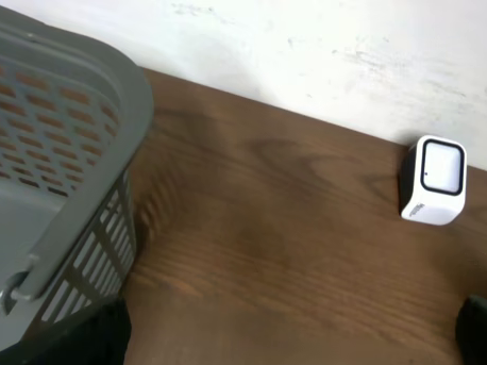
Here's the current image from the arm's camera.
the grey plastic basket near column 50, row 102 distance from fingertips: 344 millimetres
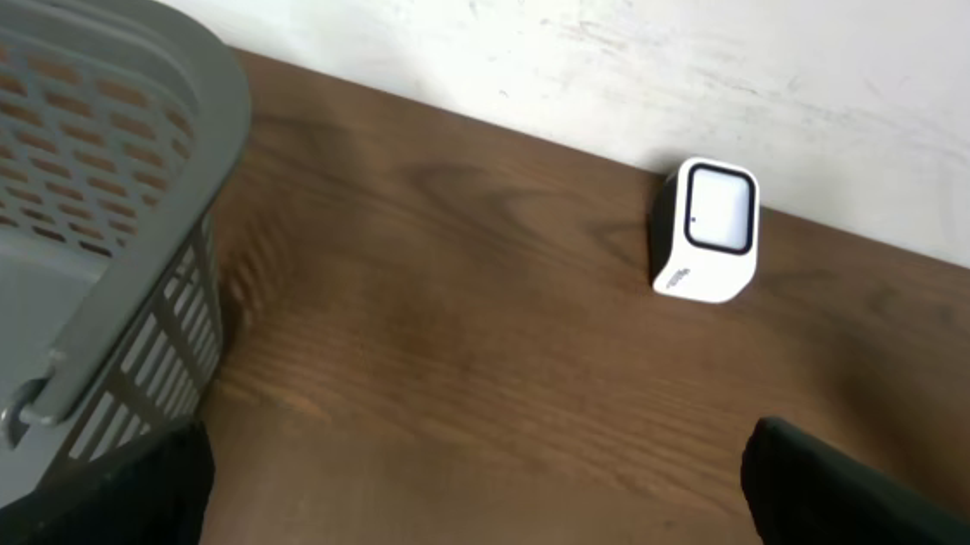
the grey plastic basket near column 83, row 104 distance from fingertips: 355 millimetres
